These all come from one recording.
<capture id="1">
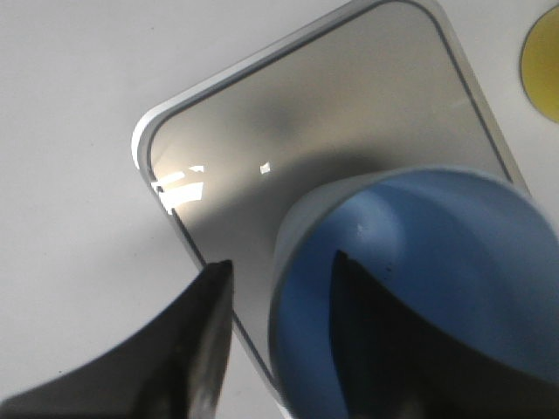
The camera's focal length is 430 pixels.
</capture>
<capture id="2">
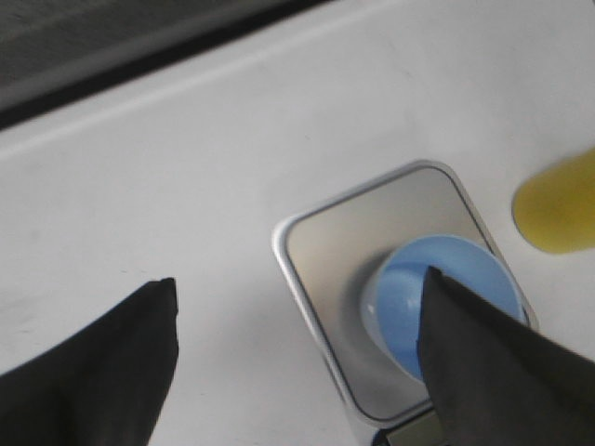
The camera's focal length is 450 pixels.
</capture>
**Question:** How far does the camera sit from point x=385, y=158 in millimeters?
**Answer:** ~366 millimeters.

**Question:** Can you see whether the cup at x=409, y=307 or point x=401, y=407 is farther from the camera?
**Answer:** Point x=401, y=407.

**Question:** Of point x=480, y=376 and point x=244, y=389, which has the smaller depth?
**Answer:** Point x=480, y=376.

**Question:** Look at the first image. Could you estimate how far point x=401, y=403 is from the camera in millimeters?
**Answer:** ~72 millimeters.

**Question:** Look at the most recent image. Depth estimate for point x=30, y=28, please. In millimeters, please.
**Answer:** ~260 millimeters.

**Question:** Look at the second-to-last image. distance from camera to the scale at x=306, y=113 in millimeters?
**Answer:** ~182 millimeters.

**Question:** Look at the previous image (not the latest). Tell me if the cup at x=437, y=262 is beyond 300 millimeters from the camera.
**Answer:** No.

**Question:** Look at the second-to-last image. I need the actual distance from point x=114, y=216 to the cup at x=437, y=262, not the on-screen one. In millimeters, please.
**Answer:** ~144 millimeters.

